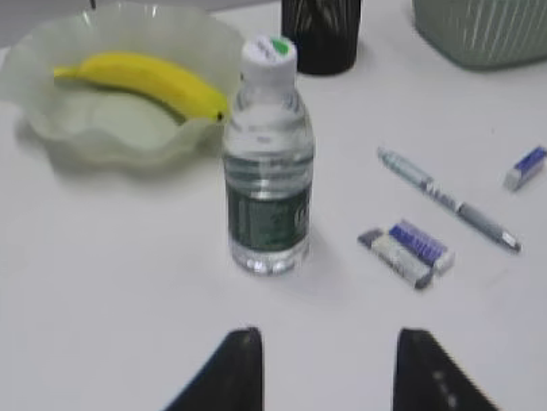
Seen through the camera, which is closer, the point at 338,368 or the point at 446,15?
the point at 338,368

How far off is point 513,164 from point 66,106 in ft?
1.30

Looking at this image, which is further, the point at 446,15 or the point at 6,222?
the point at 446,15

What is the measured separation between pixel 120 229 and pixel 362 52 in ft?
1.09

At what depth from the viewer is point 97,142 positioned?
52.4cm

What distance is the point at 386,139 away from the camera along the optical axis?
588 millimetres

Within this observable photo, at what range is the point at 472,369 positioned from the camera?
0.42 meters

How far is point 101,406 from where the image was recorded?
1.321ft

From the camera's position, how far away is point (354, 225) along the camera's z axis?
512 millimetres

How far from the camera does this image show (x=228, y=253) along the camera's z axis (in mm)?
489

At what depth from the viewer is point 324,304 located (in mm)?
457

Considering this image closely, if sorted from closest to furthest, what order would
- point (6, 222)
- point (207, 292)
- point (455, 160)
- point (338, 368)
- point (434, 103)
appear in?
1. point (338, 368)
2. point (207, 292)
3. point (6, 222)
4. point (455, 160)
5. point (434, 103)

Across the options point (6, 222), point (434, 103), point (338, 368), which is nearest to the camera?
point (338, 368)

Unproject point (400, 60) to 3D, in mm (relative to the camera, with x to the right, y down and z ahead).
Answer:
(132, -151, 683)

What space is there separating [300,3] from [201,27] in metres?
0.10

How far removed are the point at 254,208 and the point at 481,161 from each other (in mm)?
241

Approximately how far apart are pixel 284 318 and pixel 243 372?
354 millimetres

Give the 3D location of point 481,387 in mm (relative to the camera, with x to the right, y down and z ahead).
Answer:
(131, 114, 413)

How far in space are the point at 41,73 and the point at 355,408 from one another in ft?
1.31

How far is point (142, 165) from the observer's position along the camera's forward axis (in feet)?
1.82

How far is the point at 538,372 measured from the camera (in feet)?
1.38

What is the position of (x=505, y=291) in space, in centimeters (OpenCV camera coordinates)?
(16.6, 6.1, 46.7)

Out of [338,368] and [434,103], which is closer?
[338,368]
